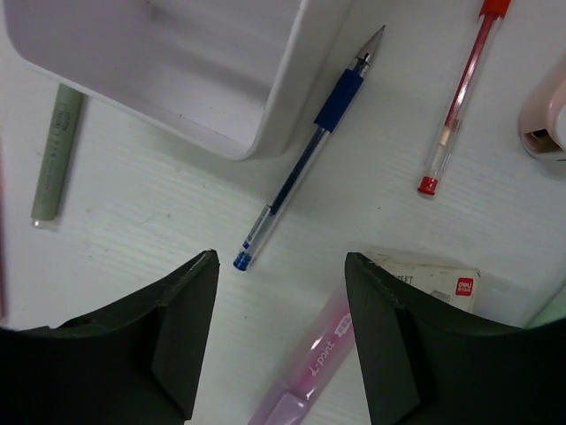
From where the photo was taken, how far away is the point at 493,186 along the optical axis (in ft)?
0.549

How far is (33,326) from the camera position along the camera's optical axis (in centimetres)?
21.2

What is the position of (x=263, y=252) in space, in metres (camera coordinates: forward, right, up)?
(0.187, -0.009, -0.022)

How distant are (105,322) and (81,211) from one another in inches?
5.75

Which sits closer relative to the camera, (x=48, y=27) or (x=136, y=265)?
(x=48, y=27)

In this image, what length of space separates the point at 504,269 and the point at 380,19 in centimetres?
13.6

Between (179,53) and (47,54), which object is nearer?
(47,54)

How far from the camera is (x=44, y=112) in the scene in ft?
0.630

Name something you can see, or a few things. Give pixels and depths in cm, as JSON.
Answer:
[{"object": "blue pen", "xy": [307, 152], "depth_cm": 17.5}, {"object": "red pen", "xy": [459, 97], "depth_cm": 16.2}, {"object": "eraser", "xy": [433, 280], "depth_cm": 15.5}, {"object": "pink highlighter", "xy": [323, 373], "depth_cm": 18.8}]

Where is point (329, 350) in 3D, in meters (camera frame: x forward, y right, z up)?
(0.185, 0.026, -0.074)

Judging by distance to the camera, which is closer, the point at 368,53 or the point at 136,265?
the point at 368,53

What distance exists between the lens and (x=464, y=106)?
0.537ft

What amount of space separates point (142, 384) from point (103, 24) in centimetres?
14.5

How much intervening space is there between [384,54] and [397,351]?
5.48 inches

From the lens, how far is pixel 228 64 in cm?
17.3

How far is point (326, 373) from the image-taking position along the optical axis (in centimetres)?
18.7

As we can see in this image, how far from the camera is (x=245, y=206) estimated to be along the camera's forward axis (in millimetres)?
184

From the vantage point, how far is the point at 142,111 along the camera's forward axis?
12.1 cm
